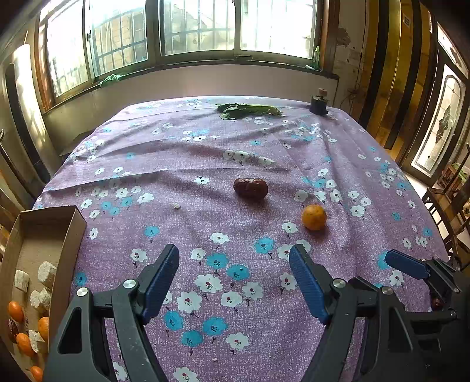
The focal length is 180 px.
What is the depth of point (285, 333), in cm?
13.5
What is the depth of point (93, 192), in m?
0.26
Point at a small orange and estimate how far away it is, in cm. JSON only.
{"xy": [314, 217], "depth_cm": 20.7}
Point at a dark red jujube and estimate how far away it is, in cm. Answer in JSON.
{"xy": [251, 188], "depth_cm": 23.9}
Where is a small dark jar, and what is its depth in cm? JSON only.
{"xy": [318, 104], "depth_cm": 50.1}
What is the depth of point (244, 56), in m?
0.96
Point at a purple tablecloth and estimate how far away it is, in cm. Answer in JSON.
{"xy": [223, 223], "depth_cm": 22.9}
